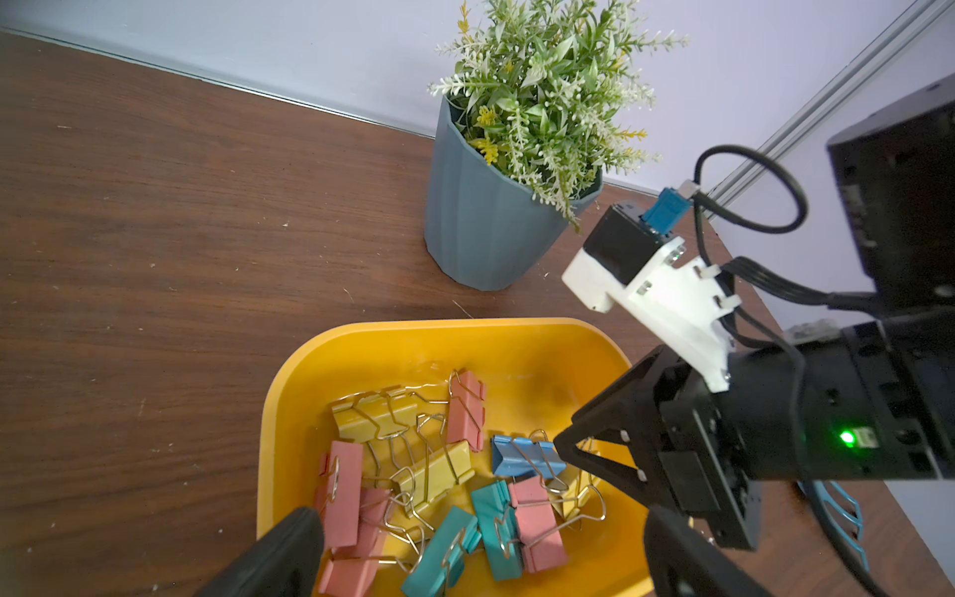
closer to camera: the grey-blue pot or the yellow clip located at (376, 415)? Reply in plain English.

The yellow clip is closest.

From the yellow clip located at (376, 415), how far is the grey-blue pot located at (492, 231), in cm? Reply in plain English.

14.8 cm

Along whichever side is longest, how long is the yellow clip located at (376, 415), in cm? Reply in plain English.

close to 5.2 cm

